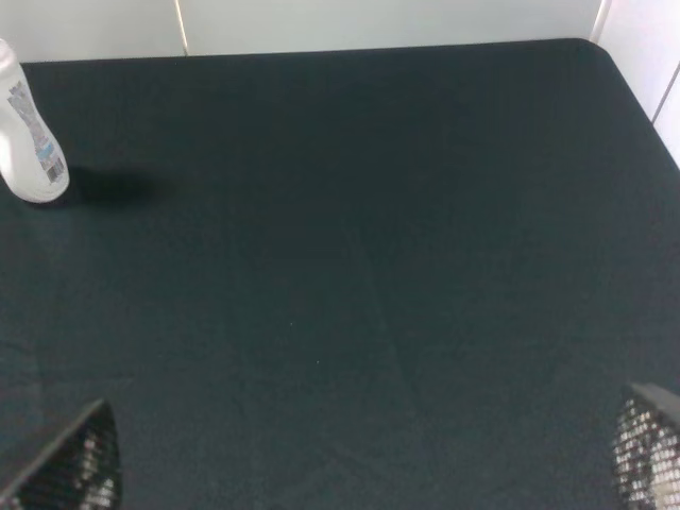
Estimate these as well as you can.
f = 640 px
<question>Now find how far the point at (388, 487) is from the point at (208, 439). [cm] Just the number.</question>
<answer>10.9</answer>
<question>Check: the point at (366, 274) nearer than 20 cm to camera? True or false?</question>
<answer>False</answer>
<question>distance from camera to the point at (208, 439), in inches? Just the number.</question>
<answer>15.1</answer>
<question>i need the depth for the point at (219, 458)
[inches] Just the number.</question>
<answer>14.8</answer>
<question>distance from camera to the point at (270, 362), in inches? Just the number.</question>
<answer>16.4</answer>
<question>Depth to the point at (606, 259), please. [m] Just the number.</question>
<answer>0.477</answer>
